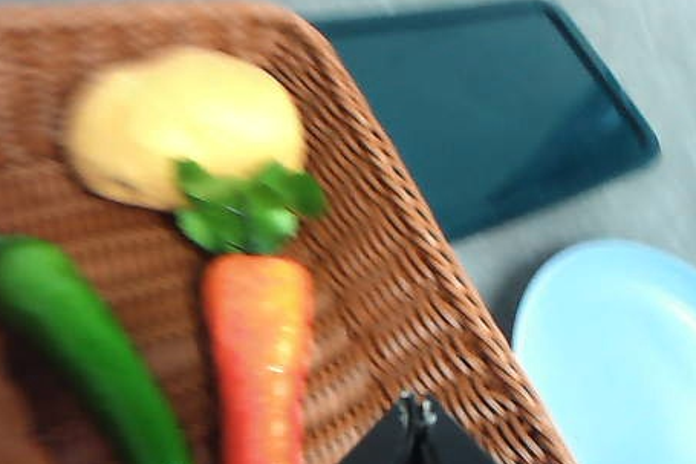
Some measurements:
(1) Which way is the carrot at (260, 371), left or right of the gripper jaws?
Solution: left
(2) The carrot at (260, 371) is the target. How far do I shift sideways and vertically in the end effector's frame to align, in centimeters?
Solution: 5.8 left, then 5.2 down
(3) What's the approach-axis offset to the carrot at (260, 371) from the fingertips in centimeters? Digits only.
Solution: 11.6
